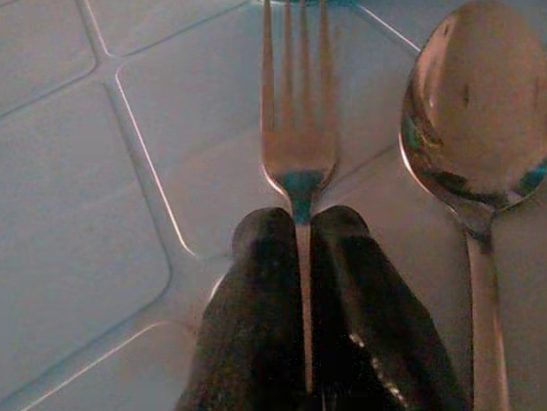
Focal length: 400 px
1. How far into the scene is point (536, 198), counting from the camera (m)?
Approx. 0.103 meters.
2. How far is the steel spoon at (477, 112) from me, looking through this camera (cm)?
Approx. 10.5 centimeters.
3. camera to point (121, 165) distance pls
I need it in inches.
Approx. 4.9 inches.
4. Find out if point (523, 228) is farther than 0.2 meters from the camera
No.
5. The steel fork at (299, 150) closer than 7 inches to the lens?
Yes.
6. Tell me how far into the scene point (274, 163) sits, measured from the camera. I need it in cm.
Approx. 11.6 centimeters.
